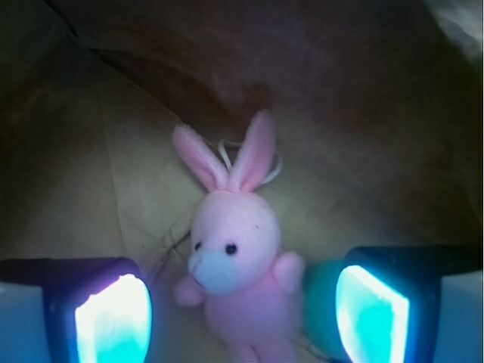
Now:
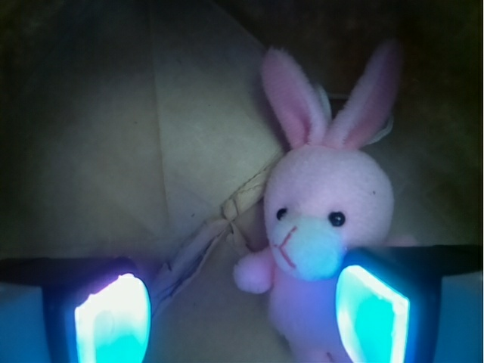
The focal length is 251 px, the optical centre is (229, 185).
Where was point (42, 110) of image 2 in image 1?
[27, 178]
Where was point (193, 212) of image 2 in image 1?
[143, 244]
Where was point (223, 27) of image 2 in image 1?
[155, 105]
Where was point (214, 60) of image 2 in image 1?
[150, 130]
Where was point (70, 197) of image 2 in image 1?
[51, 241]
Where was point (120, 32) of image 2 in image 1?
[80, 116]
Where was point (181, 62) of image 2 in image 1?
[126, 134]
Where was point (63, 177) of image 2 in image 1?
[45, 226]
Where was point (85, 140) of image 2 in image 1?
[60, 197]
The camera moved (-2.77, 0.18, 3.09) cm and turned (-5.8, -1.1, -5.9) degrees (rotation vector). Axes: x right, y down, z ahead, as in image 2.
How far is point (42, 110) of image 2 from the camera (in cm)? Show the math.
Same point in image 1: (27, 178)
Lens distortion: too large to triangulate
Estimated depth: about 8.5 cm
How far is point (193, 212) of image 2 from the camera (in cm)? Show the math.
Same point in image 1: (143, 244)
Lens distortion: small
Corrected for the turn = (143, 244) rotated by (5.8, 1.1, 5.9) degrees = (146, 209)
Disparity in x = 146 - 193 = -47 px
Pixels from centre = 146 - 229 = -83 px
Depth = (focal length * move right - pixels from centre * move ahead) / disparity = (251 * (-2.77) - (-83) * 3.09) / (-47) = (-695.27 - (-256.47)) / (-47) = -438.8 / (-47) = 9.3 cm
